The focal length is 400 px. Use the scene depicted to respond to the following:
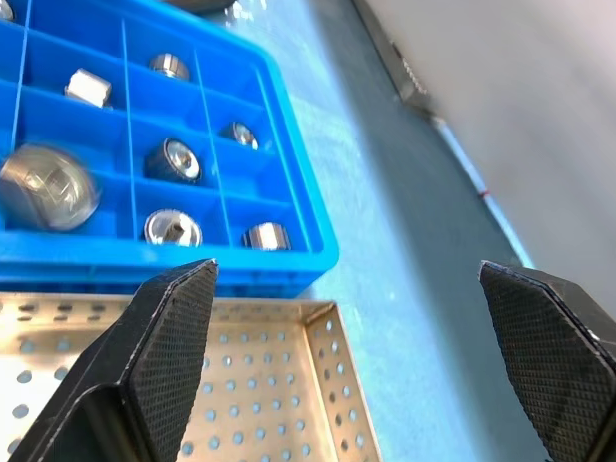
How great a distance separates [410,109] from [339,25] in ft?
0.632

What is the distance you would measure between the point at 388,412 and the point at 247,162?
0.710ft

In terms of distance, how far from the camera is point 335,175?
416 mm

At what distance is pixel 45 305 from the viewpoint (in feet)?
0.559

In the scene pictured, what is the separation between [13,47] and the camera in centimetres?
23.5

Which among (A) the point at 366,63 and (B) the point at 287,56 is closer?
(B) the point at 287,56

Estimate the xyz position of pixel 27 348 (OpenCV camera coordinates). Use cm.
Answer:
(-13.3, 5.6, 18.3)

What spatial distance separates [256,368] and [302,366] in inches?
1.38

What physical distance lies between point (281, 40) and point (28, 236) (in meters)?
0.446

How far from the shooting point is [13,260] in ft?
0.489

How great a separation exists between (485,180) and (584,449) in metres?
0.599

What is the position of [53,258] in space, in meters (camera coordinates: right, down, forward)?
(-0.103, 0.011, 0.157)

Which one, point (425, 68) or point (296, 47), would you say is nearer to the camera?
point (296, 47)

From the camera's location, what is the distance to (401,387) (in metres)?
0.311

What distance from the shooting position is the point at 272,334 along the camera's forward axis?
259mm

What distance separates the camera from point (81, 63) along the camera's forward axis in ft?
0.837

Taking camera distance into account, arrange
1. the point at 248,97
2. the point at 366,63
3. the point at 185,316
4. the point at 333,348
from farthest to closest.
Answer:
the point at 366,63
the point at 248,97
the point at 333,348
the point at 185,316

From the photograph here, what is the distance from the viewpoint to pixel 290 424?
23.9 centimetres

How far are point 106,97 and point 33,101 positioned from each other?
4.1 centimetres

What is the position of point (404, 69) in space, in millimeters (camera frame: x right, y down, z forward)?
(162, -271, 665)

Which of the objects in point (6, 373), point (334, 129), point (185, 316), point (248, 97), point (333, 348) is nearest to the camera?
point (185, 316)

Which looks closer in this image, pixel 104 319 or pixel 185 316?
pixel 185 316

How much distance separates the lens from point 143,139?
0.257 m
